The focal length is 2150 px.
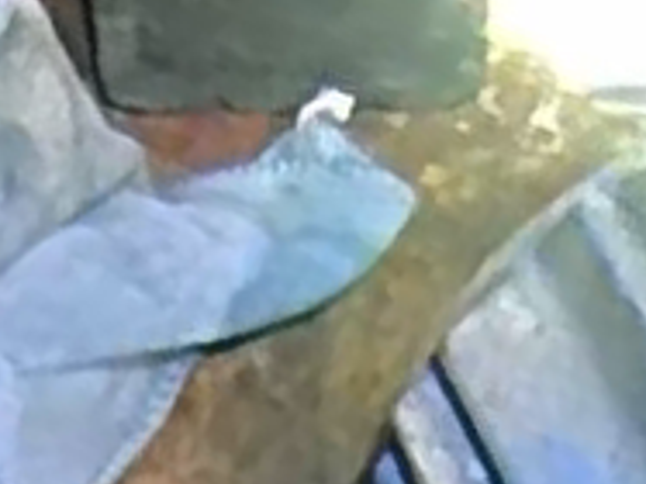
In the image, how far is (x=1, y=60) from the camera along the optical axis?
469mm

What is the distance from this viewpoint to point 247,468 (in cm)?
50.1

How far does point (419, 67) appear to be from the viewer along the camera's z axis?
547 millimetres

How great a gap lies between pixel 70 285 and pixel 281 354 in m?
0.076

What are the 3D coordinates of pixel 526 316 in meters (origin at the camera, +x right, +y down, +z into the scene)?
(0.034, 0.012, 0.359)

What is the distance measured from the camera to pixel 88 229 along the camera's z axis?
46.9cm

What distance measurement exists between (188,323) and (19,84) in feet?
0.213

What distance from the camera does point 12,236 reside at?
1.478 ft

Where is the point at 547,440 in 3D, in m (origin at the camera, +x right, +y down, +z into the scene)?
(0.035, 0.031, 0.341)

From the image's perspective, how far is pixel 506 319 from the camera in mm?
360

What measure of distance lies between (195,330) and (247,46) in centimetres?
10.1

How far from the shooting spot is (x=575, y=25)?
0.596m

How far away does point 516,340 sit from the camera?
0.356 metres

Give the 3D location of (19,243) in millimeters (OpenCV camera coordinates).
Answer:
(-64, 0, 452)

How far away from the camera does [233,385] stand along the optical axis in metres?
0.515

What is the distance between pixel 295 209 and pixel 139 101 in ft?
0.212
